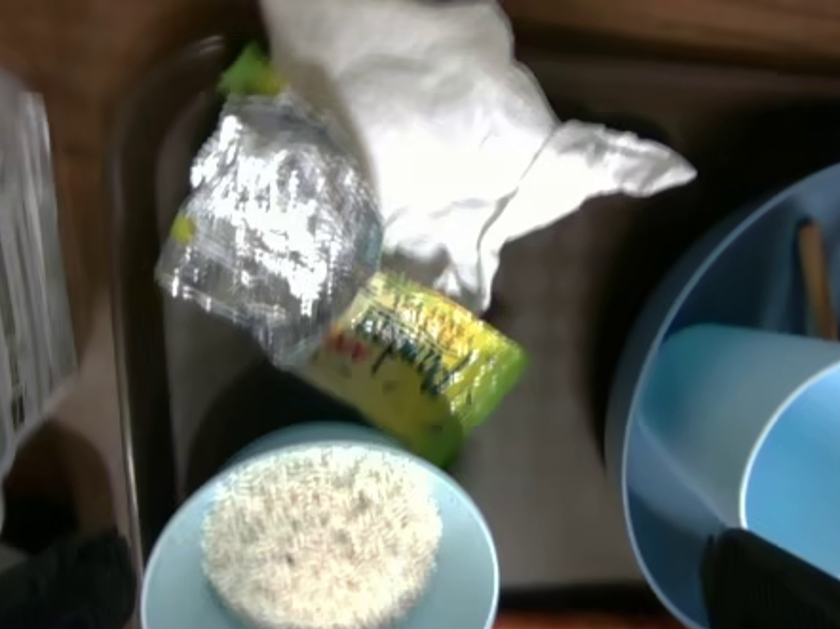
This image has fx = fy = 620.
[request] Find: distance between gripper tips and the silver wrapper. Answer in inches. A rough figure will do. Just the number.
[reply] 5
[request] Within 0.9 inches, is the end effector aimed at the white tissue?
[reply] nope
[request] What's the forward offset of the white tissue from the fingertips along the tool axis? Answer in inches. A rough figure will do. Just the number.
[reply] 6
